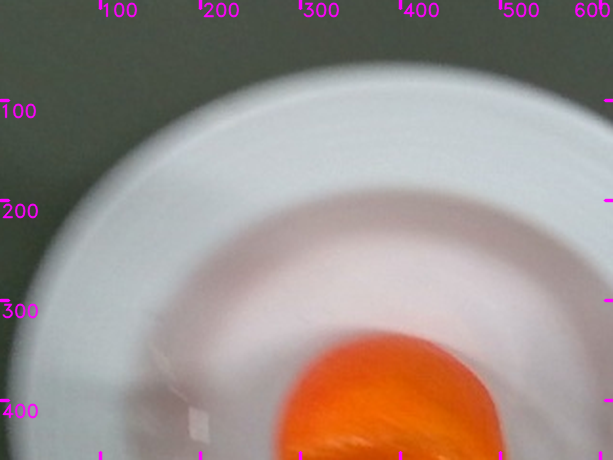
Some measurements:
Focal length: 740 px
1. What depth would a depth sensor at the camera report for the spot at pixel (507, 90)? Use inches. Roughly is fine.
It's about 8 inches away.
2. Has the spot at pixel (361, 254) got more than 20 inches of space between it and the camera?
Nope.
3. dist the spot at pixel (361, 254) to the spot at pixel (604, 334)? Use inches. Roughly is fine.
It comes to 3 inches.
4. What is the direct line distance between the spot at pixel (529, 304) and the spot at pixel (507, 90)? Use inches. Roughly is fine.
The distance is about 3 inches.
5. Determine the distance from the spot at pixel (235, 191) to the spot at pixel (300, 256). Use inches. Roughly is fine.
Best guess: 1 inch.
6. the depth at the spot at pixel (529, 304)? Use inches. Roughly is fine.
Its depth is about 9 inches.
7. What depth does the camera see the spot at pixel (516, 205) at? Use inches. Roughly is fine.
It's roughly 8 inches from the lens.
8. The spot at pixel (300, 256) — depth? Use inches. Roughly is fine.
9 inches from the camera.
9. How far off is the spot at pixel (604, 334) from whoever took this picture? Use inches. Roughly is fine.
Approximately 9 inches.
